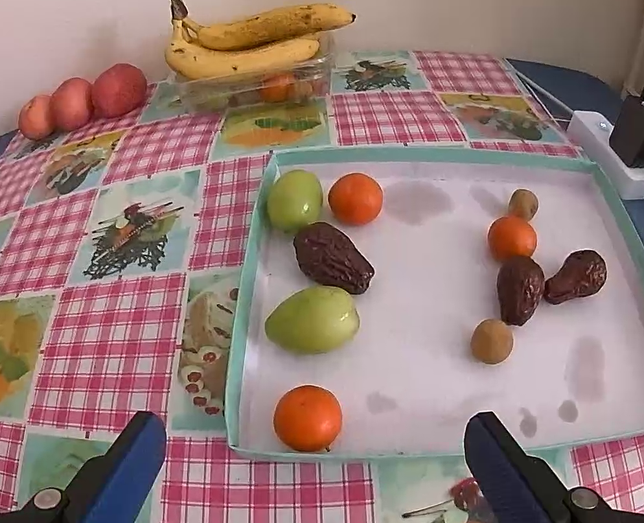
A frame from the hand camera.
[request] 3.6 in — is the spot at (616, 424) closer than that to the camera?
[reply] No
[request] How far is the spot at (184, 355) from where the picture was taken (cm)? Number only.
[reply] 24.5
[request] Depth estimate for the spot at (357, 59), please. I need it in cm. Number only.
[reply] 49.1
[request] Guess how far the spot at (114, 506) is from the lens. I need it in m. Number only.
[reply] 0.067
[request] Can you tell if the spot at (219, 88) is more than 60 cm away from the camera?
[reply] No
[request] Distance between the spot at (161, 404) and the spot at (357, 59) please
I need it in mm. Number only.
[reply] 477
